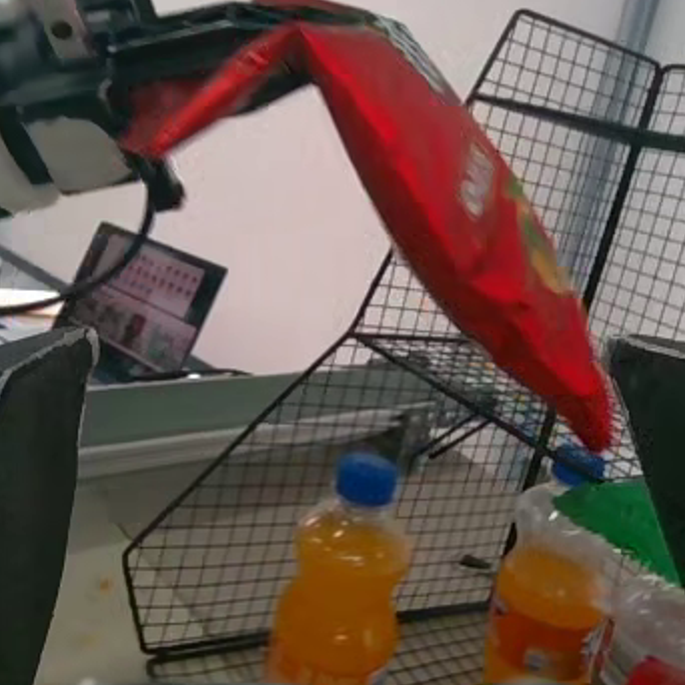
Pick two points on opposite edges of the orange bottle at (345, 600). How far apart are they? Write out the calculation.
True size: about 5.0 cm
Endpoints: (288, 586), (395, 612)
Size in the image = sqrt((395 - 288)^2 + (612 - 586)^2) = 110 px
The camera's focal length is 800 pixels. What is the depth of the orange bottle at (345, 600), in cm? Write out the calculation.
Distance = focal length * true size / size in the image = 800 * 5.0 / 110 = 36.4 cm
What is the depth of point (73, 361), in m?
0.094
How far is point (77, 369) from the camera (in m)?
0.096
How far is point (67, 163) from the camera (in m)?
0.247
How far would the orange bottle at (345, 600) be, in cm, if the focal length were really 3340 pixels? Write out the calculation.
Distance = focal length * true size / size in the image = 3340 * 5.0 / 110 = 151.8 cm
